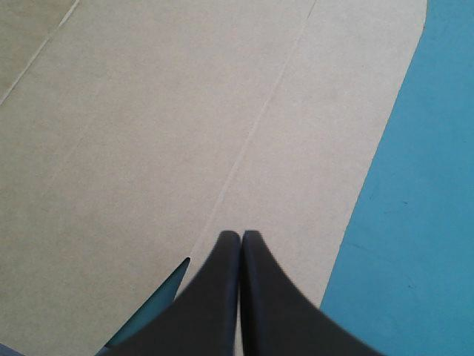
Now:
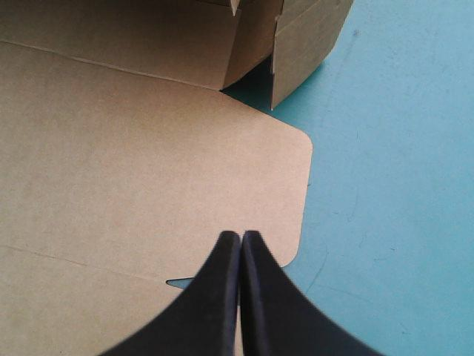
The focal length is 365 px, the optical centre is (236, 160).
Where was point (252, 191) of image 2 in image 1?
[259, 139]
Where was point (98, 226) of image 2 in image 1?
[94, 170]
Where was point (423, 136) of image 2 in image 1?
[445, 85]
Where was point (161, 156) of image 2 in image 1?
[161, 98]
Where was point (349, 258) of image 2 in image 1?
[358, 210]
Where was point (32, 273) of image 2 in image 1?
[26, 217]
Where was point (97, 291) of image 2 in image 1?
[95, 237]
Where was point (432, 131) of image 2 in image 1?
[455, 79]
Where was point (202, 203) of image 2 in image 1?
[206, 150]
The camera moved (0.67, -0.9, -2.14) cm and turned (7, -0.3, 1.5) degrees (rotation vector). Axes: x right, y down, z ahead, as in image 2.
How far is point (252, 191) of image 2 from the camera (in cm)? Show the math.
Match in image 1: (259, 139)
Lens distortion: small
With the camera's turn undone = (259, 139) rotated by (-7, 0.3, -1.5) degrees = (261, 183)
Parallax in x = 261 - 252 = 9 px, too small to triangulate
Depth: about 32.4 cm
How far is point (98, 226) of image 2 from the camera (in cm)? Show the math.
Match in image 1: (94, 170)
Lens distortion: small
With the camera's turn undone = (94, 170) rotated by (-7, 0.3, -1.5) degrees = (95, 219)
Parallax in y = 219 - 226 = -7 px, too small to triangulate
Depth: about 30.3 cm
